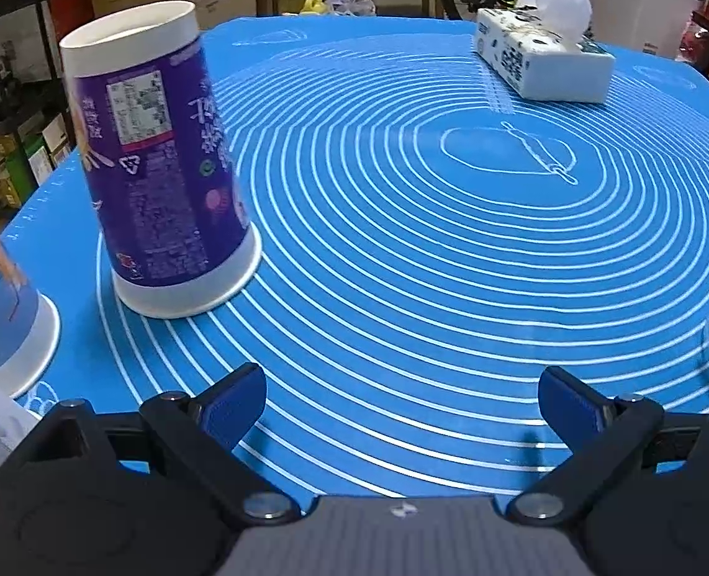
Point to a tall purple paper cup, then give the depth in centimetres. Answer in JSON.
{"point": [159, 157], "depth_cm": 15.4}

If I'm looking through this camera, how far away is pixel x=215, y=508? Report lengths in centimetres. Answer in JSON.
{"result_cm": 6.6}

